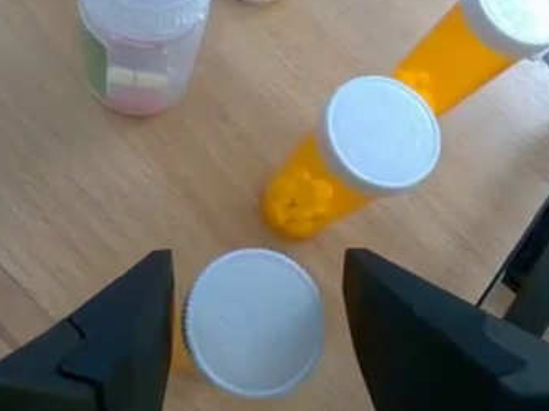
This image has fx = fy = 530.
> Is it an upward or downward move in the gripper's image to point at the cap near (513, 0)?
Up.
> How far is the small orange white-capped medicine bottle near (367, 154) from the end effector fingertips in cm? Roughly is fine.
Around 3 centimeters.
> Give the lateral move that would center the gripper on the cap near (513, 0). (in cm) Roughly is fine.
Right: 6 centimeters.
> From where this photo was taken, how far away is the cap near (513, 0) in cm? Roughly is fine.
Around 13 centimeters.
